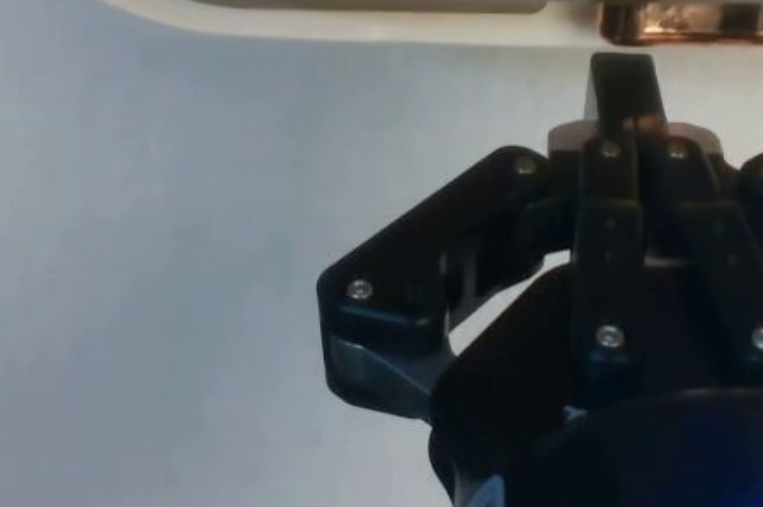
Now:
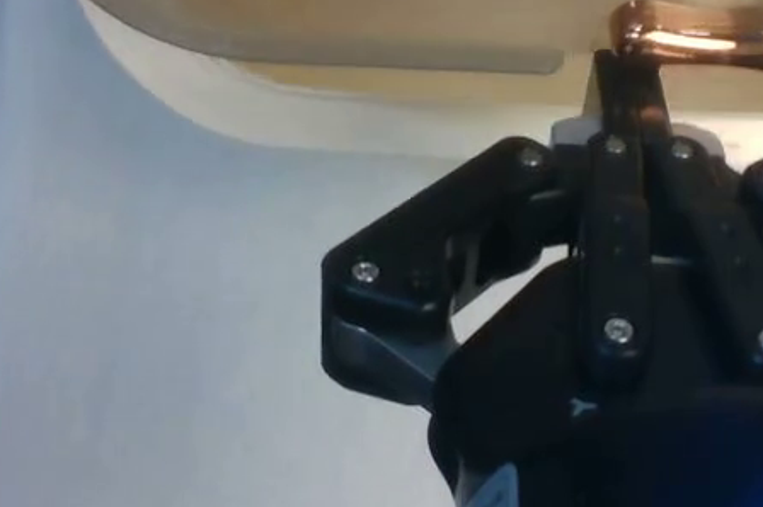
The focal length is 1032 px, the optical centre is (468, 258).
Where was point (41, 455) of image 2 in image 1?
[21, 387]
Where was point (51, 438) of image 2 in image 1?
[30, 369]
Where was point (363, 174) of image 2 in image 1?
[367, 49]
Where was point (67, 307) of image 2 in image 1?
[29, 220]
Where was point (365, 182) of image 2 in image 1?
[370, 59]
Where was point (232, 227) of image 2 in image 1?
[213, 119]
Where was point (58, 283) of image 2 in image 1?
[16, 193]
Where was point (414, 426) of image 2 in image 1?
hidden
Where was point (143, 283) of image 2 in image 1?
[115, 190]
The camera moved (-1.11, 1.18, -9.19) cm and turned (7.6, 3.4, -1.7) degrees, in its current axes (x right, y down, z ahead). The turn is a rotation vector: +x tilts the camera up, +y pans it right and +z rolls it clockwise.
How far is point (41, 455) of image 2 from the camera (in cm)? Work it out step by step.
In image 1: (21, 387)
Lens distortion: small
With the camera's turn undone = (21, 387) rotated by (-7.6, -3.4, 1.7) degrees = (-72, 520)
Disparity in x = -72 − 41 = -113 px
Pixels from centre = -72 − 468 = -540 px
Depth = (focal length × move right − pixels from centre × move ahead) ÷ disparity = (1032 × (-1.11) − (-540) × (-9.19)) ÷ (-113) = (-1145.52 − 4962.6) ÷ (-113) = -6108.12 ÷ (-113) = 54.1 cm
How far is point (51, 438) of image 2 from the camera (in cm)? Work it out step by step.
In image 1: (30, 369)
Lens distortion: small
With the camera's turn undone = (30, 369) rotated by (-7.6, -3.4, 1.7) degrees = (-61, 501)
Disparity in x = -61 − 51 = -112 px
Pixels from centre = -61 − 468 = -529 px
Depth = (focal length × move right − pixels from centre × move ahead) ÷ disparity = (1032 × (-1.11) − (-529) × (-9.19)) ÷ (-112) = (-1145.52 − 4861.51) ÷ (-112) = -6007.03 ÷ (-112) = 53.6 cm
